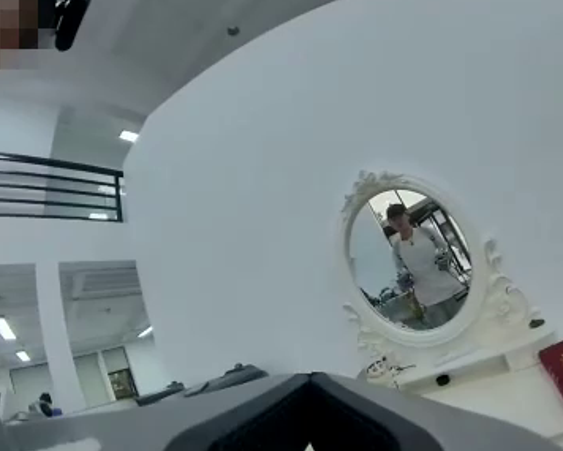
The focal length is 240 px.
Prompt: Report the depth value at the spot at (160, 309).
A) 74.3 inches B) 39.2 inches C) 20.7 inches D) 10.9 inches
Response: A

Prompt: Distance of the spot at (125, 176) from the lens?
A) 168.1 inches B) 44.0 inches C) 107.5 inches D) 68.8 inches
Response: C

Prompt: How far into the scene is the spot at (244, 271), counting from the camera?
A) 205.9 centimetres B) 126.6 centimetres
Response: B

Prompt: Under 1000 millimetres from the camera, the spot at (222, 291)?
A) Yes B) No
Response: B

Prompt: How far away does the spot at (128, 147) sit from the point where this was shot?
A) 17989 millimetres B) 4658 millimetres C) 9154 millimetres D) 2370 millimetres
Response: B

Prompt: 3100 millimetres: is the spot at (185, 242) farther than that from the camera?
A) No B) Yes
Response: A

